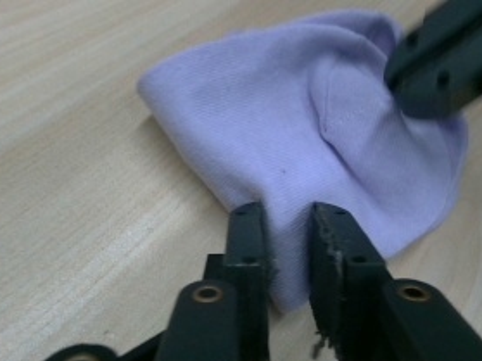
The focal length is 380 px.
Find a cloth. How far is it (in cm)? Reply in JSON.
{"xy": [285, 126], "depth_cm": 10.5}
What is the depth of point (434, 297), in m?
0.06
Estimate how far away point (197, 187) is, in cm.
12.2
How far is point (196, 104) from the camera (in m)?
0.10
